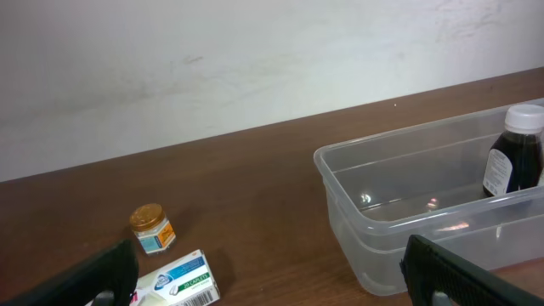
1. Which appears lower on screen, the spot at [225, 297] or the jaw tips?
The spot at [225, 297].
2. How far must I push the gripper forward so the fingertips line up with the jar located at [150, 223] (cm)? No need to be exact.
18 centimeters.
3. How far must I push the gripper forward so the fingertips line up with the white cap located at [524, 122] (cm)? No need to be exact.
19 centimeters.
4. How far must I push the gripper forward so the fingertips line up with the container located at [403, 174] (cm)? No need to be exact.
22 centimeters.
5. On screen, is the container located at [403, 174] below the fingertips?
No.
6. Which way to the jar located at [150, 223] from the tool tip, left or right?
Left.
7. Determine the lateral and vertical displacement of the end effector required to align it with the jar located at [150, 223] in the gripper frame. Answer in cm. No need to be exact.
Left 14 centimeters / down 14 centimeters.
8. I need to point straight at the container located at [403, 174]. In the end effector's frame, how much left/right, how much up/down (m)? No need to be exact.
Right 0.16 meters / down 0.10 meters.
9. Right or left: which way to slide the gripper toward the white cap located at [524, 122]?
Right.
